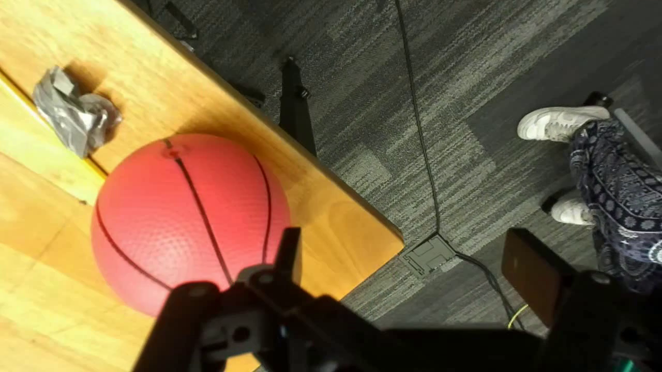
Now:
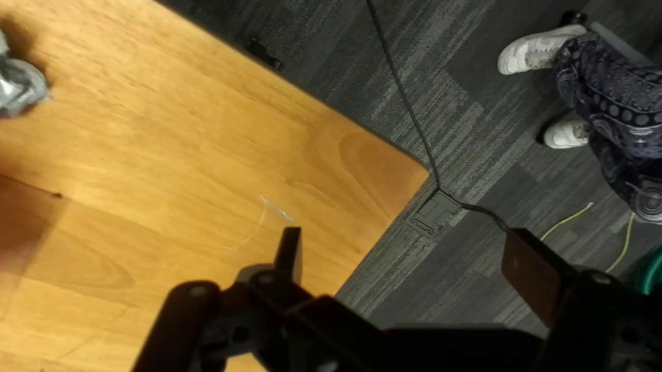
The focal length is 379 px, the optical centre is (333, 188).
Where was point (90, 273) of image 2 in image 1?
[94, 269]
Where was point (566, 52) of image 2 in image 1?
[584, 134]
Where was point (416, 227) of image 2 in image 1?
[408, 265]
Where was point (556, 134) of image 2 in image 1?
[562, 206]
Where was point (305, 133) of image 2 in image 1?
[301, 192]
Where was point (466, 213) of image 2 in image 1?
[460, 262]
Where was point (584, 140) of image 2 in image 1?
[587, 222]
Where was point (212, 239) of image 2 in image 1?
hidden
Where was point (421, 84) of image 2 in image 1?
[440, 131]
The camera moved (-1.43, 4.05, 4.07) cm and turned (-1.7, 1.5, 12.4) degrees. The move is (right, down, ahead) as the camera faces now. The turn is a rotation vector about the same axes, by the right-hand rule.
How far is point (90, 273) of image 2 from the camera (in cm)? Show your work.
Same point in image 1: (94, 269)
Lens distortion: small
Without the rotation = (94, 269) rotated by (1.7, -1.5, -12.4) degrees = (104, 309)
Parallax in y = 309 - 273 = 36 px
Pixels from centre = 309 - 188 = 121 px
Depth = (focal length × move down - pixels from centre × move ahead) / parallax = (379 × 4.05 - 121 × 4.07) / 36 = (1534.95 - 492.47) / 36 = 1042.48 / 36 = 29.0 cm
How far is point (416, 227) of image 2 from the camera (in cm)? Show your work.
Same point in image 1: (408, 265)
Lens distortion: small
Without the rotation = (408, 265) rotated by (1.7, -1.5, -12.4) degrees = (411, 236)
Parallax in y = 236 - 227 = 9 px, too small to triangulate
Depth by eye ≈ 156.2 cm
